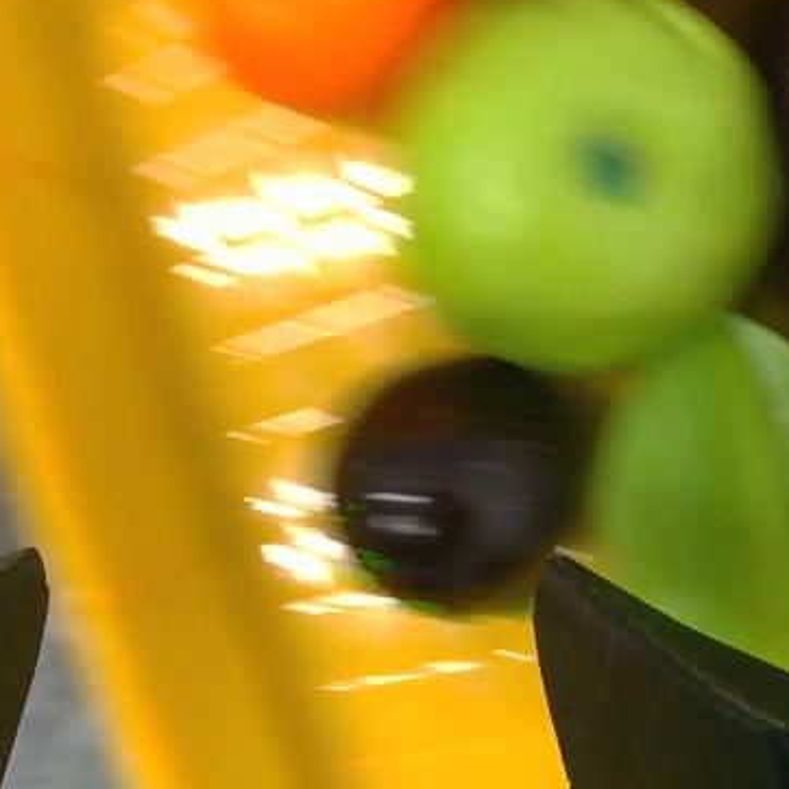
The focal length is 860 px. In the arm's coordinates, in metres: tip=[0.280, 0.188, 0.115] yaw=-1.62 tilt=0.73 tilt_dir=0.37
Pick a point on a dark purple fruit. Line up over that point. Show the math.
Dark purple fruit: at (458, 469)
Going straight down, the gripper lands at: (376, 499)
Error right in the image ≈ 0.020 m
Error up in the image ≈ 0.010 m
Image right, in the arm's axes = (cos(yaw), sin(yaw)) = (cos(-1.62), sin(-1.62)) = (-0.049, -0.999)
Image up, in the arm's axes = (-sin(yaw), cos(yaw)) = (0.999, -0.049)
Move = error right × image right + error up × image up = 0.020 × (-0.049, -0.999) + 0.010 × (0.999, -0.049) = (0.009, -0.020) m
Goal = tip + move = (0.280, 0.188) + (0.009, -0.020) = (0.289, 0.168) m
Distance to move = √(0.009² + (-0.020)²) = 0.022 m
Lined up before moving (within 0.02 m)? 0.022 ≥ 0.02, so no
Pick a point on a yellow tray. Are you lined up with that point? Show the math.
Yellow tray: at (343, 768)
Going straight down, the gripper lands at: (376, 499)
Error right in the image ≈ -0.024 m
Error up in the image ≈ -0.104 m
Image right, in the arm's axes = (cos(yaw), sin(yaw)) = (cos(-1.62), sin(-1.62)) = (-0.049, -0.999)
Image up, in the arm's axes = (-sin(yaw), cos(yaw)) = (0.999, -0.049)
Move = error right × image right + error up × image up = -0.024 × (-0.049, -0.999) + (-0.104) × (0.999, -0.049) = (-0.103, 0.029) m
Goal = tip + move = (0.280, 0.188) + (-0.103, 0.029) = (0.177, 0.217) m
Distance to move = √((-0.103)² + 0.029²) = 0.107 m
Lined up (within 0.02 m)? 0.107 ≥ 0.02, so no
